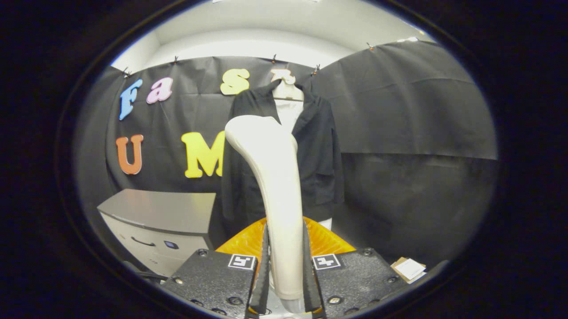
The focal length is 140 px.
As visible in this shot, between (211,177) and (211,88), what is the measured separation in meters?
0.617

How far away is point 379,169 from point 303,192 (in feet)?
1.319

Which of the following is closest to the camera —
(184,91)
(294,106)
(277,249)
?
(277,249)

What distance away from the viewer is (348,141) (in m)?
0.732

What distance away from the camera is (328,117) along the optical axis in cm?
55.5

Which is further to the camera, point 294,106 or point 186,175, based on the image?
point 186,175

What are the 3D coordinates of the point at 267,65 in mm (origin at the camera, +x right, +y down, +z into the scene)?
(-147, -803, 802)

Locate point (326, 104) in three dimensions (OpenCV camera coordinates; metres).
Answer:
(0.169, -0.286, 0.563)

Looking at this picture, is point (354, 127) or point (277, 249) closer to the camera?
point (277, 249)

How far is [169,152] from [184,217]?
0.513m

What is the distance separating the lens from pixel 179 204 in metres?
0.391

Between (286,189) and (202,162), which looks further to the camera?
(202,162)

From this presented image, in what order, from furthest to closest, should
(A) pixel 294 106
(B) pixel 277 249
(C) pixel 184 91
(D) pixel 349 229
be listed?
(D) pixel 349 229
(C) pixel 184 91
(A) pixel 294 106
(B) pixel 277 249

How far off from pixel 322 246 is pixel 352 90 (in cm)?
85.6

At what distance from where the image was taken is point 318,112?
53.1cm

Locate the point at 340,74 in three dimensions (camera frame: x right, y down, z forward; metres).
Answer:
(0.333, -0.640, 0.701)

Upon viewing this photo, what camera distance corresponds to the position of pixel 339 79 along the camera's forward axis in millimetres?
714

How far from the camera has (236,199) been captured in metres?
0.489

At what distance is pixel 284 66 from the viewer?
85.8 centimetres

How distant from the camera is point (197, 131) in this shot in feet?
2.176

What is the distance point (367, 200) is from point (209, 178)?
894 millimetres

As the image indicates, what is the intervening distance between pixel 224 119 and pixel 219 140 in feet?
0.464

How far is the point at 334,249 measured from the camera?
0.258 feet
